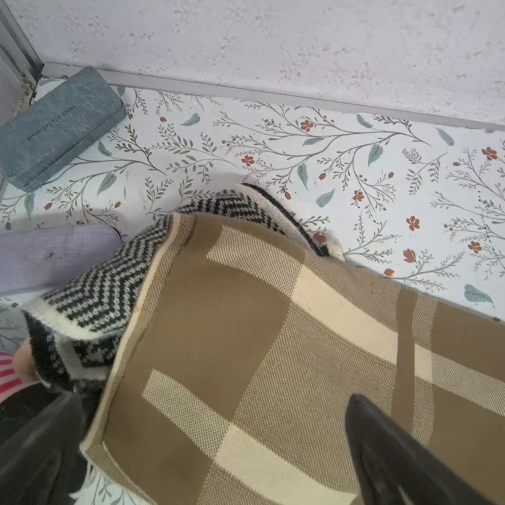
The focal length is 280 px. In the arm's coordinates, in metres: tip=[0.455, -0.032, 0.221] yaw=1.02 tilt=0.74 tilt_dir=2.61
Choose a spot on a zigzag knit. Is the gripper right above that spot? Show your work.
Zigzag knit: pixel (106, 279)
Spot straight below the gripper: (225, 358)
Offset right in the picture ≈ -0.094 m
Offset up in the picture ≈ 0.063 m
Picture right, in the arm's axes = (cos(yaw), sin(yaw)) = (cos(1.02), sin(1.02)) = (0.523, 0.852)
Picture up, in the arm's axes = (-sin(yaw), cos(yaw)) = (-0.852, 0.523)
Move = offset right × picture right + offset up × picture up = -0.094 × (0.523, 0.852) + 0.063 × (-0.852, 0.523) = (-0.103, -0.047) m
Target = tip + move = (0.455, -0.032) + (-0.103, -0.047) = (0.352, -0.079) m
Length of the move = √((-0.103)² + (-0.047)²) = 0.113 m
Lined up (within 0.02 m)? 0.113 ≥ 0.02, so no
